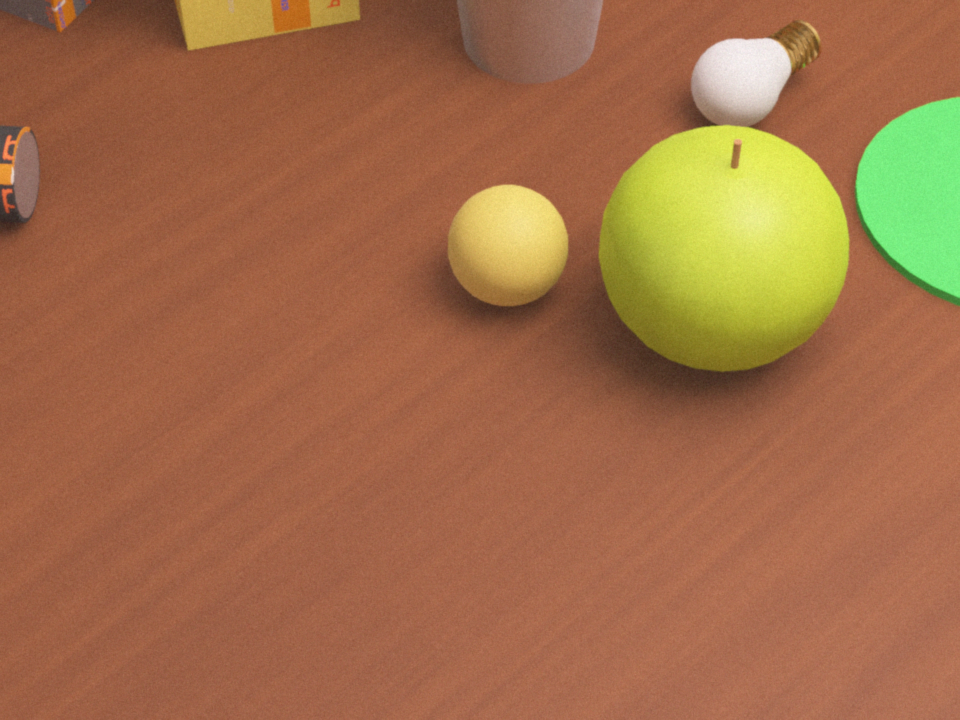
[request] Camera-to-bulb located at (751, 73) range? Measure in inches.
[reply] 26.3
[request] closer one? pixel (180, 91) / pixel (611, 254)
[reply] pixel (611, 254)
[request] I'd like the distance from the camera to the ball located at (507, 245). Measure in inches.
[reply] 23.9
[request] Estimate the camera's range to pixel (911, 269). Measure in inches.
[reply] 25.3
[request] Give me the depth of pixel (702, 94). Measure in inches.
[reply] 26.6
